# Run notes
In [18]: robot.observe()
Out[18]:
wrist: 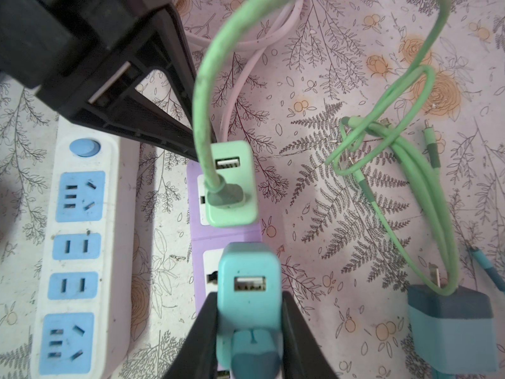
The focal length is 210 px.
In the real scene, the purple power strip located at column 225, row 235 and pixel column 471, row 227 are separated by 20 cm, point to point.
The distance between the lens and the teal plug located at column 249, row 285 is 8 cm.
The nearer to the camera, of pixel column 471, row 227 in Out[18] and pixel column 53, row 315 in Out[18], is pixel column 53, row 315 in Out[18].
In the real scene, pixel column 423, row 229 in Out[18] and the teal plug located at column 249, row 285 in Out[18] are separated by 17 cm, point to point.
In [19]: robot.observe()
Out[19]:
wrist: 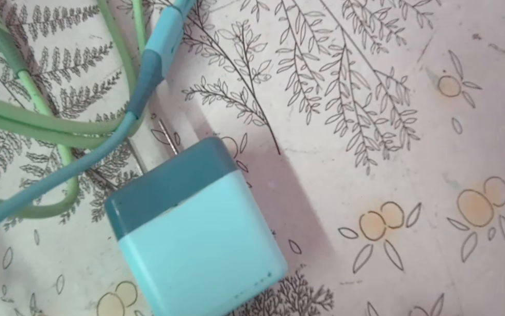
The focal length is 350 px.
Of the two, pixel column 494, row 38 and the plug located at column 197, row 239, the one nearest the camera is the plug located at column 197, row 239.
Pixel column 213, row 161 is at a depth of 10 cm.
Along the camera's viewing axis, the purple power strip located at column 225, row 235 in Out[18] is 15 cm out.
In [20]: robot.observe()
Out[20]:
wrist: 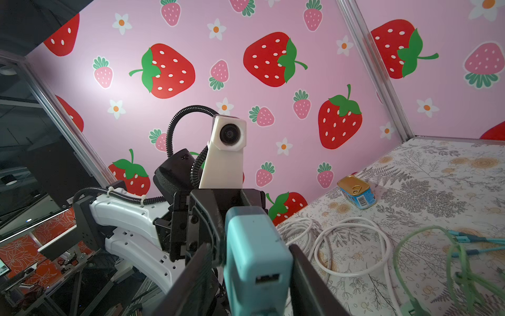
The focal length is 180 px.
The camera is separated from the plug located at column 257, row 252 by 8 cm.
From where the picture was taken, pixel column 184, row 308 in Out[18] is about 17 cm away.
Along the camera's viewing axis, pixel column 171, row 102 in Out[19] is 13 cm out.
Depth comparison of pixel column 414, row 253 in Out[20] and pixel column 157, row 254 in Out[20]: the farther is pixel column 157, row 254 in Out[20].
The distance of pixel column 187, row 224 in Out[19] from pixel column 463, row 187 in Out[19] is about 10 cm.
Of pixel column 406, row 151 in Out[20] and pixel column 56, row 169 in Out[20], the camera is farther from pixel column 56, row 169 in Out[20].
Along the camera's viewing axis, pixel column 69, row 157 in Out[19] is 13 cm out.
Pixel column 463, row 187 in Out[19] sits 13 cm from the camera.
